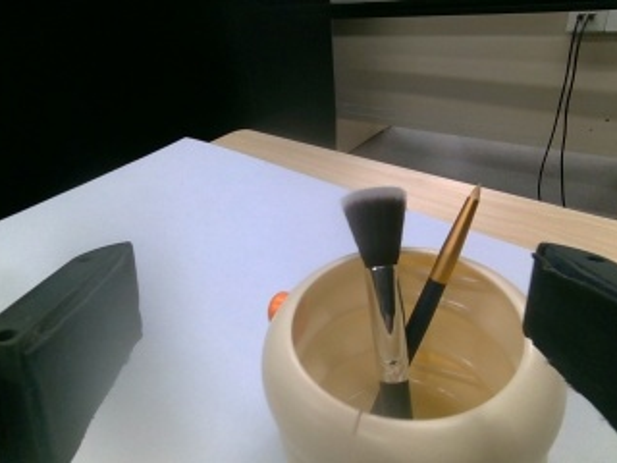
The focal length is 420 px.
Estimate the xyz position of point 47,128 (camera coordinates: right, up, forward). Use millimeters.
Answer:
(-478, 189, 744)

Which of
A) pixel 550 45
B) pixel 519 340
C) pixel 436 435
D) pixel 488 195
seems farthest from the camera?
pixel 550 45

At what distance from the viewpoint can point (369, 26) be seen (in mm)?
1502

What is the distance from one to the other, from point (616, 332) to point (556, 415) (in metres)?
0.071

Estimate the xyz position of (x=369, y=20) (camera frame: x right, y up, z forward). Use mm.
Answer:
(216, 753, 1491)

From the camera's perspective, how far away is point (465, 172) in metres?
1.597

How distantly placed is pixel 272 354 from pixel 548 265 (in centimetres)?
9.6

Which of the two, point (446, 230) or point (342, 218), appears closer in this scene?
point (446, 230)

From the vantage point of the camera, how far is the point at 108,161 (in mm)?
848

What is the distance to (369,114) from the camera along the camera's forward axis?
1.691 metres

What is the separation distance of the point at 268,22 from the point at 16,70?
63.5 cm

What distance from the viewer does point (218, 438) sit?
0.734 ft

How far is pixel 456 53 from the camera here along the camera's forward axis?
4.449ft

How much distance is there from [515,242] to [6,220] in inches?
21.58

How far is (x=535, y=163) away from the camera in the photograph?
1399 millimetres

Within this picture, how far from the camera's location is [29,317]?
0.057 metres

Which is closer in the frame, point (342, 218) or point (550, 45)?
point (342, 218)

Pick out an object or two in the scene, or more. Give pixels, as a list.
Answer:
- orange-brown handle (454, 240)
- pot (417, 386)
